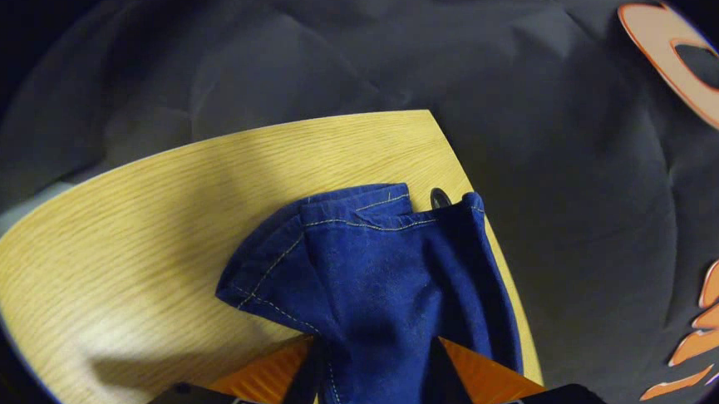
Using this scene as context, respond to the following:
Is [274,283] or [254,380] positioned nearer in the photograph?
[254,380]

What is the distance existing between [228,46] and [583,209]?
0.71 metres

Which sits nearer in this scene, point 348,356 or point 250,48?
point 348,356

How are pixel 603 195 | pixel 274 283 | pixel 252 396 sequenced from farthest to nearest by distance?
pixel 603 195, pixel 274 283, pixel 252 396

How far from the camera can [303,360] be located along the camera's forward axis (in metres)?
0.09

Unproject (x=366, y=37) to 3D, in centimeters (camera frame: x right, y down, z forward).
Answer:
(0.4, -33.7, 39.4)

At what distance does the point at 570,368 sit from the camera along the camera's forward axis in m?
0.34

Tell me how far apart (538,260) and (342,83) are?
1.711ft

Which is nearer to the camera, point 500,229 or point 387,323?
point 387,323

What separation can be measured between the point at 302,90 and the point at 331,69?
0.255ft

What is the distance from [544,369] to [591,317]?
9.09 inches

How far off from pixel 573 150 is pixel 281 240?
0.39 m

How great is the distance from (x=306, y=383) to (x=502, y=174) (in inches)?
16.63

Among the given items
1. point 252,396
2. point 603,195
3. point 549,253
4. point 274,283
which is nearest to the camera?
point 252,396

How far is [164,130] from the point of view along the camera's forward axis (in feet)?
1.78

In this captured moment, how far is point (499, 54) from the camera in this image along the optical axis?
0.998 ft

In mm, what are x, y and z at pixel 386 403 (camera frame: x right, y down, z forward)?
(13, 132, 112)

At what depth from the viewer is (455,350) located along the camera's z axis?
102 mm

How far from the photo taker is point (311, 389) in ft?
0.27

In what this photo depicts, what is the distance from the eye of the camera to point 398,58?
15.84 inches

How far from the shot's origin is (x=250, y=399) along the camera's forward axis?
0.192 feet

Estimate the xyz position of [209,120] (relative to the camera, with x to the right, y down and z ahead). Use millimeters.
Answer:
(-358, -228, 535)

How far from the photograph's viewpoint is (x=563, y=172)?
307mm
